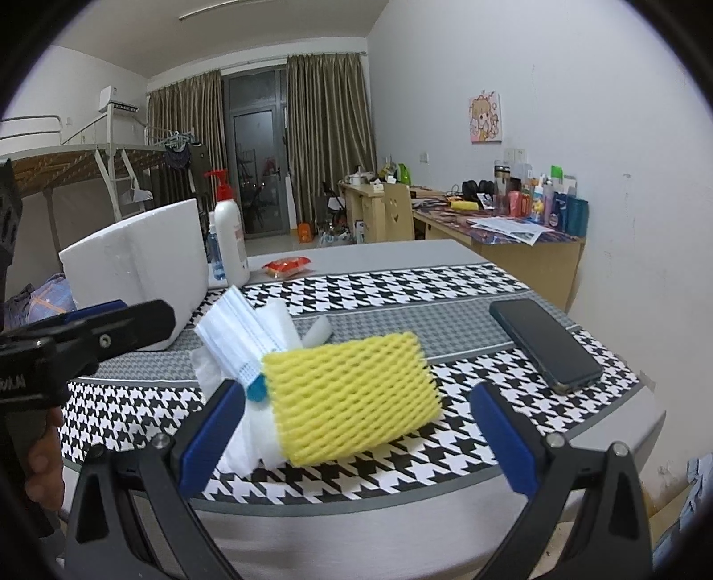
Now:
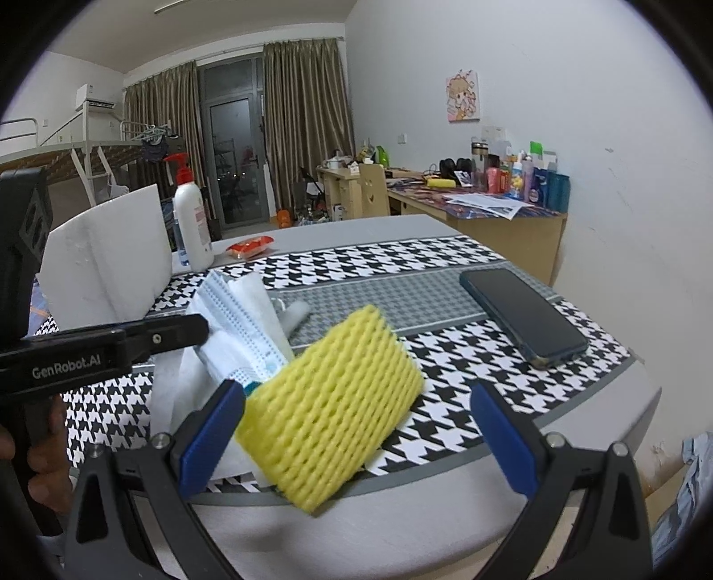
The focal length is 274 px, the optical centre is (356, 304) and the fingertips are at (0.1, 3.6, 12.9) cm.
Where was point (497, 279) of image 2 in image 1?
[523, 309]
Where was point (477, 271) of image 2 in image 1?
[505, 301]
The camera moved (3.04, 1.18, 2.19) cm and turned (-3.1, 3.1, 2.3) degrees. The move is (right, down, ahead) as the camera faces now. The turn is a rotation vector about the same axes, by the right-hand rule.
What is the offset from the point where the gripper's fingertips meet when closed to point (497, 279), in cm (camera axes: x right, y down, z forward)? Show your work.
In image 1: (523, 309)
Lens distortion: too large to triangulate
Depth ≈ 29.0 cm
Right of the camera ≈ 16.6 cm
Down from the camera ≈ -2.8 cm
From the fingertips = (right, down, depth) − fingertips = (16.6, -2.8, 29.0) − (0.1, 3.6, 12.9) = (16.5, -6.4, 16.1) cm
If I closed now, would that point be between the fingertips? no
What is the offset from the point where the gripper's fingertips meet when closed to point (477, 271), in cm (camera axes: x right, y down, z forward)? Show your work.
In image 1: (505, 301)
Lens distortion: too large to triangulate
Depth ≈ 31.2 cm
Right of the camera ≈ 14.8 cm
Down from the camera ≈ -4.0 cm
From the fingertips = (right, down, depth) − fingertips = (14.8, -4.0, 31.2) − (0.1, 3.6, 12.9) = (14.7, -7.6, 18.3) cm
If I closed now, would that point be between the fingertips? no
